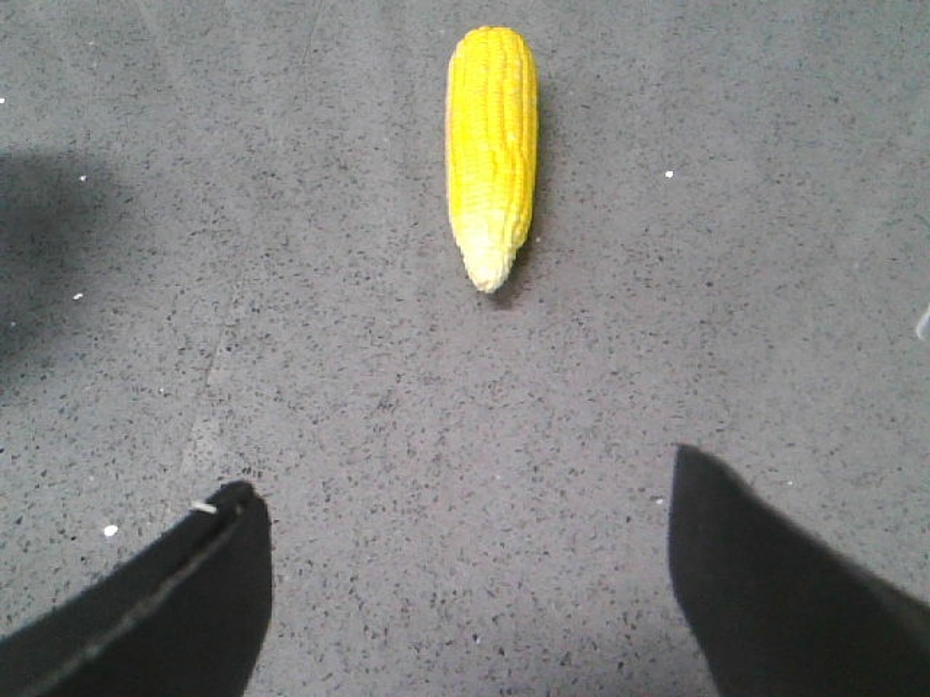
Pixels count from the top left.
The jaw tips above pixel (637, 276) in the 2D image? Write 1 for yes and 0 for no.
0.
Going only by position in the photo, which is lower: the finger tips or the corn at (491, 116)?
The finger tips.
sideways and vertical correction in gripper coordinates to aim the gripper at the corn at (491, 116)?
Right 0.4 in; up 1.8 in.
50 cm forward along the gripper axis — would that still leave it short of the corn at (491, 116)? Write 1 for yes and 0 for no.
0
